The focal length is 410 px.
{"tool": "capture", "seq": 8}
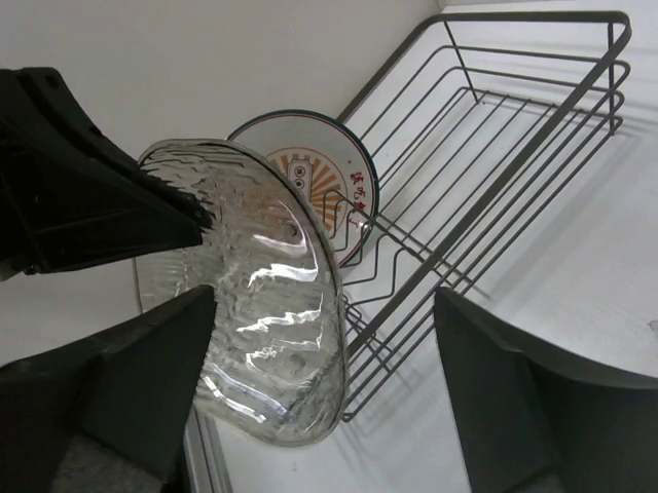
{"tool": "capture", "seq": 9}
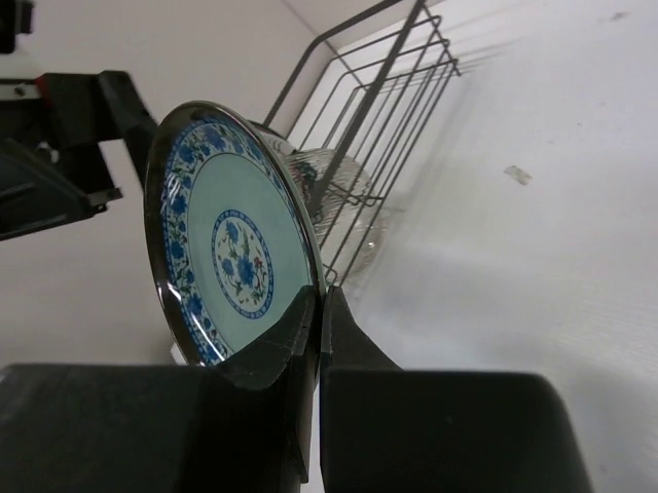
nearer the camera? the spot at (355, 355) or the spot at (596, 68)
spot at (355, 355)
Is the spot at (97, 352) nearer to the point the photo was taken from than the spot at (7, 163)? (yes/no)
No.
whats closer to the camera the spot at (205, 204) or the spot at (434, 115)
spot at (205, 204)
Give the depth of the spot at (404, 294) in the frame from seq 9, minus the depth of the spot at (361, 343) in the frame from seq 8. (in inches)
3.8
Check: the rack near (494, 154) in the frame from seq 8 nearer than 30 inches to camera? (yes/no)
Yes.
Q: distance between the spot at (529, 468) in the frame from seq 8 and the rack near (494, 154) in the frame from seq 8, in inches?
16.4
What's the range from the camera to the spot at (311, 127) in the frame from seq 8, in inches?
16.9
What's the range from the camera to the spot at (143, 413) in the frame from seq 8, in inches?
3.8
